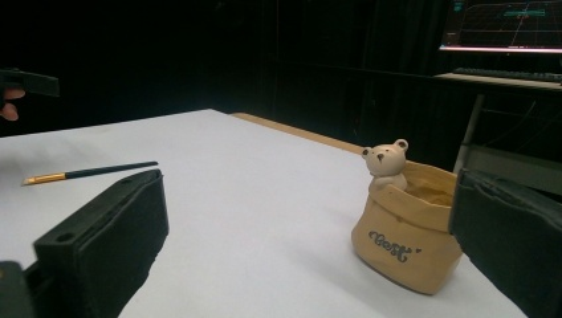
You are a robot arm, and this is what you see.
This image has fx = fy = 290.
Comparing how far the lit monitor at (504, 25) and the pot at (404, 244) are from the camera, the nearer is the pot.
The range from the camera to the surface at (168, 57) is 1218 mm.
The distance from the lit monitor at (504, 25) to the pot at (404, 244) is 1622 mm.
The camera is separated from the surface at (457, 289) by 223 mm.
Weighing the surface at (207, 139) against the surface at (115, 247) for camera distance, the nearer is the surface at (115, 247).
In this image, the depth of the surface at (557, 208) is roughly 61 mm.
